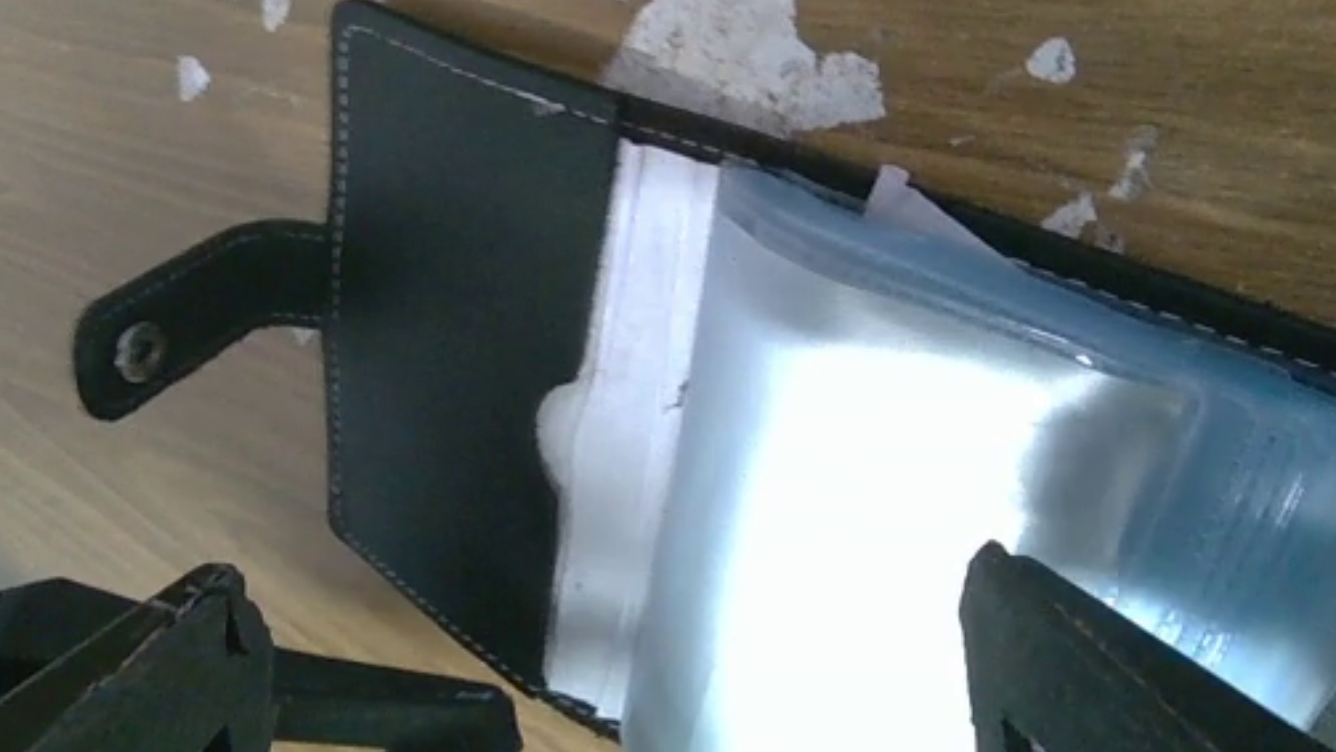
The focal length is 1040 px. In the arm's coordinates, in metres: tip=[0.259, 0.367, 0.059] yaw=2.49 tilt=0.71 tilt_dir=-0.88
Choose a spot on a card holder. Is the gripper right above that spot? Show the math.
Card holder: at (444, 272)
Spot straight below the gripper: (778, 496)
Gap right in the picture ≈ -0.066 m
Gap up in the picture ≈ 0.010 m
Picture right, in the arm's axes = (cos(yaw), sin(yaw)) = (cos(2.49), sin(2.49)) = (-0.795, 0.606)
Picture up, in the arm's axes = (-sin(yaw), cos(yaw)) = (-0.606, -0.795)
Move = gap right × picture right + gap up × picture up = -0.066 × (-0.795, 0.606) + 0.010 × (-0.606, -0.795) = (0.046, -0.048) m
Goal = tip + move = (0.259, 0.367) + (0.046, -0.048) = (0.305, 0.319) m
Distance to move = √(0.046² + (-0.048)²) = 0.066 m
Lined up (within 0.02 m)? 0.066 ≥ 0.02, so no
